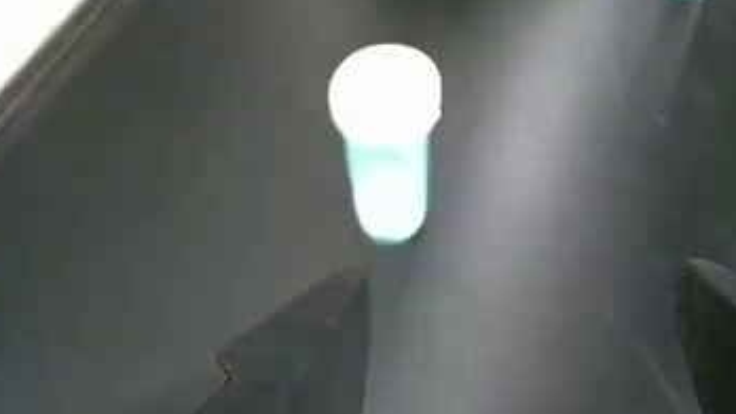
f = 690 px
Query: I need the actual distance from pixel x=546, y=127 to pixel x=698, y=246, not the on-screen one.
Result: 0.065 m.
Query: how far away is pixel x=713, y=201 from the camera in this shot
Result: 0.211 m.
Query: Find the depth of pixel x=34, y=102.
Result: 0.257 m.
Query: Which is closer to where the photo was taken from, pixel x=506, y=119 or pixel x=698, y=246?
Result: Pixel x=698, y=246.
Query: I want to know how far pixel x=546, y=127 is from the camera.
Result: 0.233 m.
Query: How much farther than pixel x=13, y=313 is pixel x=309, y=110 from the camera?
Result: 0.032 m.
Query: Estimate the distance that separates pixel x=309, y=110 and pixel x=713, y=201.
Result: 0.141 m.
Query: Tell me how far it is between pixel x=506, y=119 and pixel x=34, y=102.
Result: 0.165 m.
